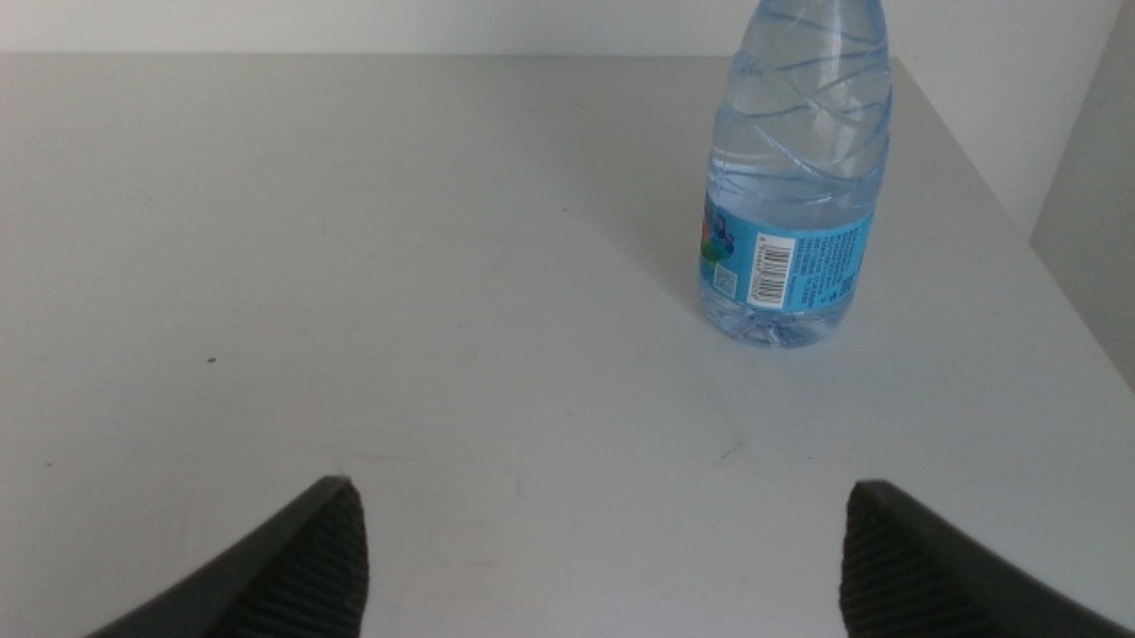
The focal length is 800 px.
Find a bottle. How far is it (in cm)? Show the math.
Pixel: (802, 139)
Edges: (710, 158), (880, 181)
Apparent size = √((880 − 710)² + (181 − 158)²) = 172 px
True size ≈ 6.3 cm
Depth = focal length × true size ÷ apparent size = 800 × 6.3 ÷ 172 = 29.3 cm
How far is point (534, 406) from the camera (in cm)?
31.9
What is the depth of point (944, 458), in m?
0.298
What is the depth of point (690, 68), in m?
0.589
